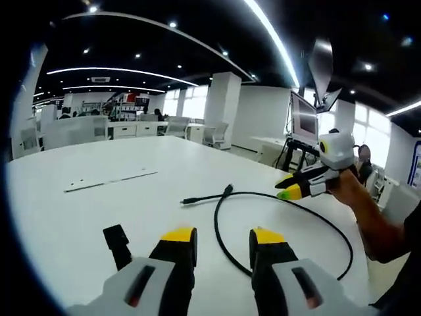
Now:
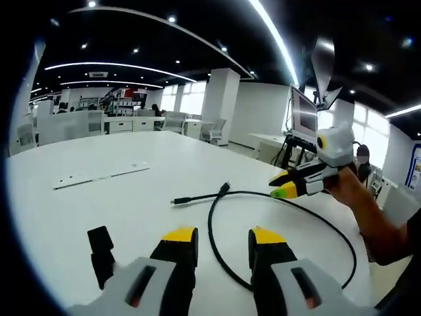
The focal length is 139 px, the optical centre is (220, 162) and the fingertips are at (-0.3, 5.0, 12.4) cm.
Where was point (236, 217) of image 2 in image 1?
[240, 215]
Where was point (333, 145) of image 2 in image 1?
[335, 149]
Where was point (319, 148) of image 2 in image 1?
[322, 152]
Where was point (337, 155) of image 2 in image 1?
[338, 158]
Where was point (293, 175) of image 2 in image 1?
[297, 178]
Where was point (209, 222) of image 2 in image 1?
[215, 219]
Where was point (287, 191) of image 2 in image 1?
[292, 193]
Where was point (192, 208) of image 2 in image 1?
[199, 207]
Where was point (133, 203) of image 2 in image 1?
[144, 203]
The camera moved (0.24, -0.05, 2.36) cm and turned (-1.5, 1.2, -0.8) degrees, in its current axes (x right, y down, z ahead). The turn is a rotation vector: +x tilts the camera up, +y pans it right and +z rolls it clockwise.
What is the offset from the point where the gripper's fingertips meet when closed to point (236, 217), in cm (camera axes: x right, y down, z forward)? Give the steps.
Same point in image 1: (240, 215)
Lens distortion: small
With the camera's turn undone = (240, 215) rotated by (1.5, -1.2, 0.8) degrees = (236, 211)
Parallax in y = 211 - 217 = -6 px, too small to triangulate
Depth ≈ 22.5 cm
Right of the camera ≈ 2.8 cm
Down from the camera ≈ 9.5 cm
Offset = (right, down, depth) - fingertips = (2.8, 9.5, 22.5) - (-0.3, 5.0, 12.4) = (3.1, 4.5, 10.1) cm
Would closing now pinch that exact spot? no
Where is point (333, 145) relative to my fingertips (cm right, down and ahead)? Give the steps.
Same point in image 1: (335, 149)
Lens distortion: too large to triangulate
Depth ≈ 17.6 cm
Right of the camera ≈ 19.2 cm
Down from the camera ≈ -2.9 cm
Offset = (right, down, depth) - fingertips = (19.2, -2.9, 17.6) - (-0.3, 5.0, 12.4) = (19.5, -7.9, 5.2) cm
Would closing now pinch that exact spot? no
